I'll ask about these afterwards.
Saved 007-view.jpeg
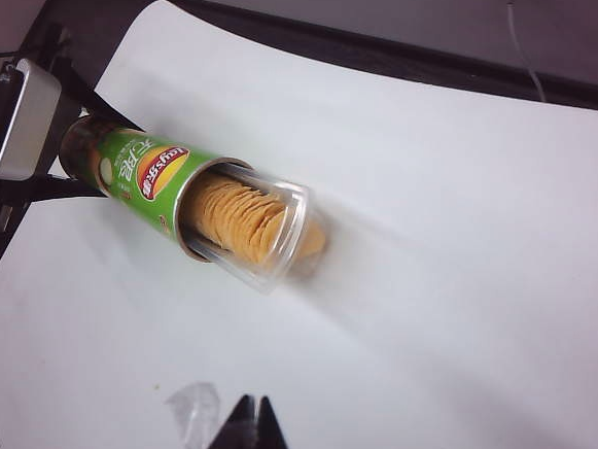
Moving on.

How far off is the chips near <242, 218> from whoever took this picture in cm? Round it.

27

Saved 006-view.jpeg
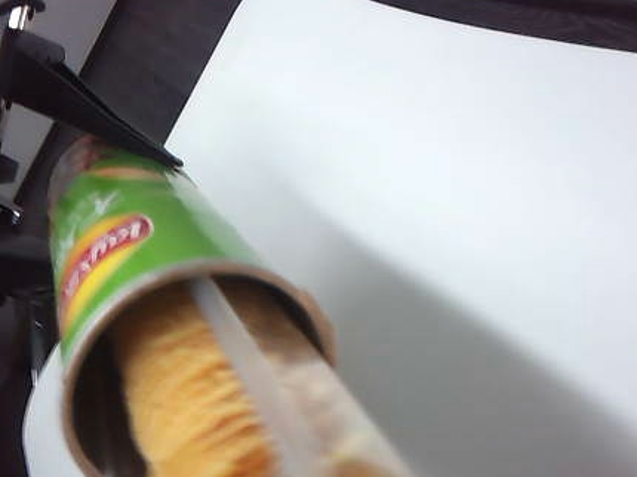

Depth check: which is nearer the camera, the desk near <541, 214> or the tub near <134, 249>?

tub

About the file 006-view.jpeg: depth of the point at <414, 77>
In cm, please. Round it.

38

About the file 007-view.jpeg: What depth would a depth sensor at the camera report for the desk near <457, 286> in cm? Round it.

24

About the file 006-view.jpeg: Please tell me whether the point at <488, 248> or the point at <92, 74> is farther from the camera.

point at <92, 74>

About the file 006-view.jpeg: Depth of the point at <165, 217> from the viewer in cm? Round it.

20

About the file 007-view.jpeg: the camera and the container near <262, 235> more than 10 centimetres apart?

Yes

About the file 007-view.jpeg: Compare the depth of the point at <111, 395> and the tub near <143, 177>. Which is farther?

point at <111, 395>

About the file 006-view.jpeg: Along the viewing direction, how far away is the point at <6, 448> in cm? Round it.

234

